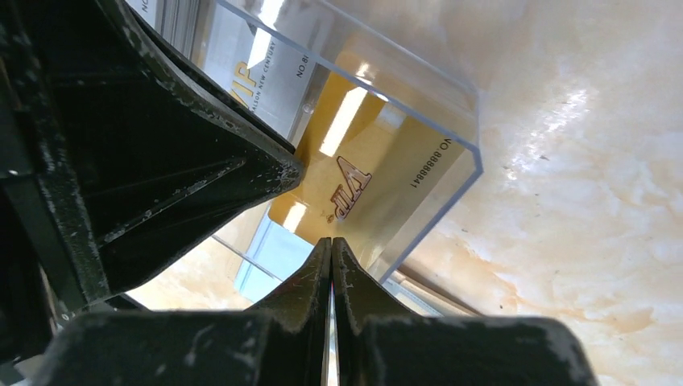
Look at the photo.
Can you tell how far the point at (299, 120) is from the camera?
Roughly 17.1cm.
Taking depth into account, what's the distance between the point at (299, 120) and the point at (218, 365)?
It's about 15.1cm.
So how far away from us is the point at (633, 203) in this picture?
Somewhere near 14.4cm.
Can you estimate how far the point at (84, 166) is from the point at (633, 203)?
roughly 19.0cm
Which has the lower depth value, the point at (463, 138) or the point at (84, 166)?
It's the point at (84, 166).
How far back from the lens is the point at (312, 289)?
It's roughly 8.9cm from the lens.
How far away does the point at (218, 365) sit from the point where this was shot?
It's roughly 3.0cm from the lens.
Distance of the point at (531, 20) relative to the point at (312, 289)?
It's about 12.2cm.
